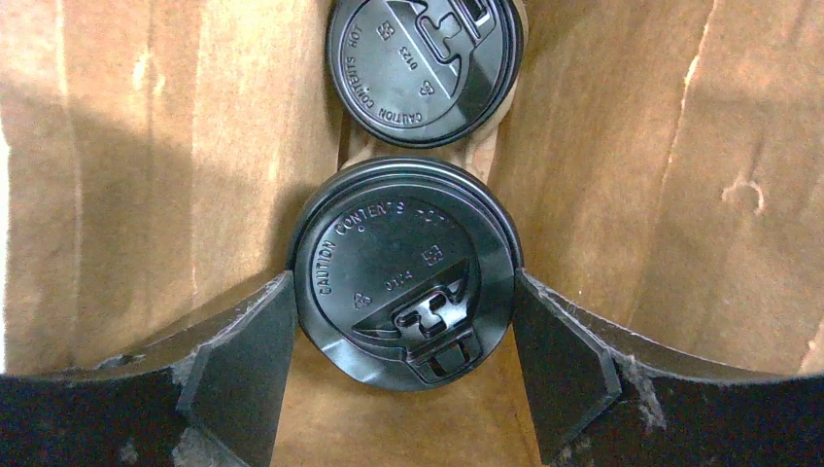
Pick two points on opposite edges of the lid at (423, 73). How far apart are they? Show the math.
Real size ~ 7.5 cm
Opposite edges: (332, 73), (515, 73)
Apparent size = 515 - 332 = 183 px
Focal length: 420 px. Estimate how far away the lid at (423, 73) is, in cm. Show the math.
Distance = focal length * real size / apparent size = 420 * 7.5 / 183 = 17.2 cm
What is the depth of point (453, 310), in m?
0.146
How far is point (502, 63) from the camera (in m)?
0.170
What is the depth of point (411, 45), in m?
0.170
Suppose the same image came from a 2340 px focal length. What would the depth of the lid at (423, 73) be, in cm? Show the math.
Distance = focal length * real size / apparent size = 2340 * 7.5 / 183 = 95.9 cm
